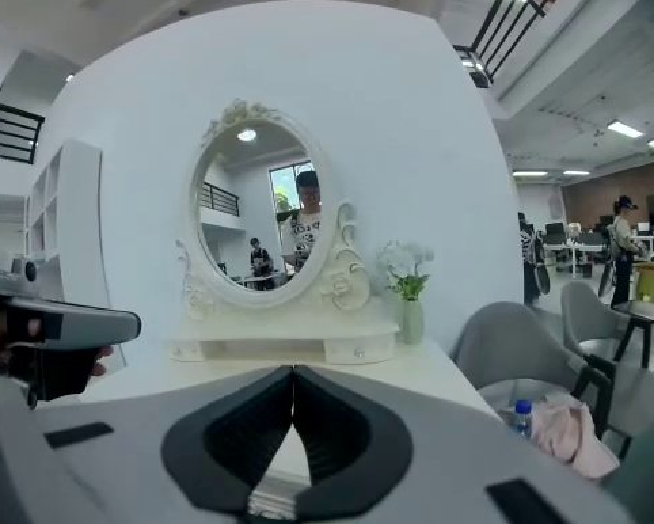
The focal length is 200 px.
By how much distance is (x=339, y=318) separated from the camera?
23.20 inches

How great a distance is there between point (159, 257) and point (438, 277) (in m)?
0.970

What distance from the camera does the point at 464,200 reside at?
22.63 inches

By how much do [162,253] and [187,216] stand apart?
196 millimetres

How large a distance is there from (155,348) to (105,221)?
0.657 meters

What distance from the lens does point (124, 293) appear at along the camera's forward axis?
649 millimetres

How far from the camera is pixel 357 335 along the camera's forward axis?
0.463 m

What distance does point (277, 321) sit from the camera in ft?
1.995

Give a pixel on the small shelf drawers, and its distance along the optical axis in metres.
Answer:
(269, 350), 0.558 metres

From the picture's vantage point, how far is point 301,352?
549mm

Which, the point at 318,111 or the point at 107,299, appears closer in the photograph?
the point at 318,111

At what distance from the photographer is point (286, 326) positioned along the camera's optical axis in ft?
1.905

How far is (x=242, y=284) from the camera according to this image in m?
0.630

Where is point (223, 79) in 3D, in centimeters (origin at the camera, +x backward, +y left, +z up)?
(-53.7, 35.0, 67.7)

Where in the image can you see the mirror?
[261, 216]

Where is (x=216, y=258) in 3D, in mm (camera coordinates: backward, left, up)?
(-626, 372, 11)

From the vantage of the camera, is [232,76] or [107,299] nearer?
[232,76]

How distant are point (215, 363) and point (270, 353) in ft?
0.614
